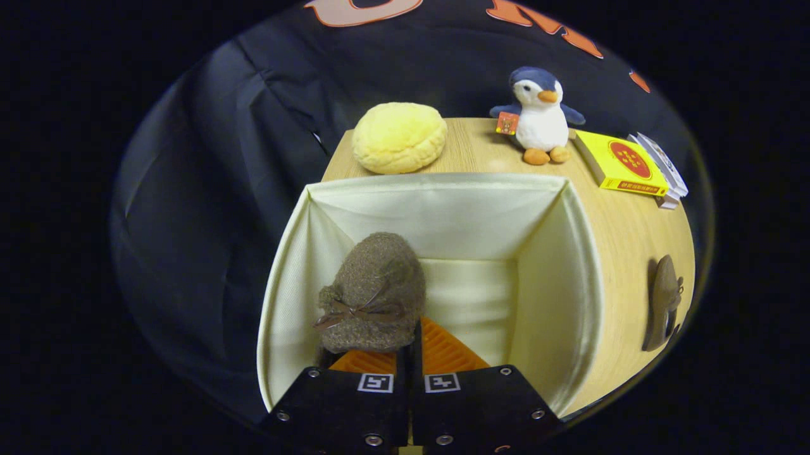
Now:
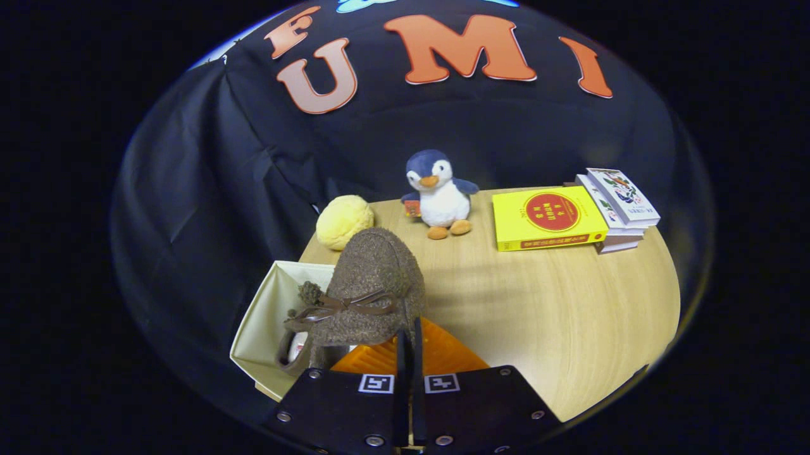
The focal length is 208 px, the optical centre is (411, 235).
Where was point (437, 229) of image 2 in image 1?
[539, 151]
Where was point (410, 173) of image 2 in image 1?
[524, 82]
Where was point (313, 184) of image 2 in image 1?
[317, 109]
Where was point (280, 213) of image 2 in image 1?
[271, 147]
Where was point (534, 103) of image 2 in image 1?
out of view
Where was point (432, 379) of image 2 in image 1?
on the gripper
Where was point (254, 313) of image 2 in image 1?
[278, 325]
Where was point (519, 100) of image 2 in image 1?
out of view
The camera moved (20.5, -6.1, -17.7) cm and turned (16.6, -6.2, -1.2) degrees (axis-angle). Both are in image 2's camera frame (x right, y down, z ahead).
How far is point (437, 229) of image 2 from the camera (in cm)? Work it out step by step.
In image 1: (539, 151)
Lens distortion: too large to triangulate
Estimated depth ≈ 48.1 cm
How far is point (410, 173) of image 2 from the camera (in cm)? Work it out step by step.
In image 1: (524, 82)
Lens distortion: too large to triangulate
Estimated depth ≈ 41.7 cm
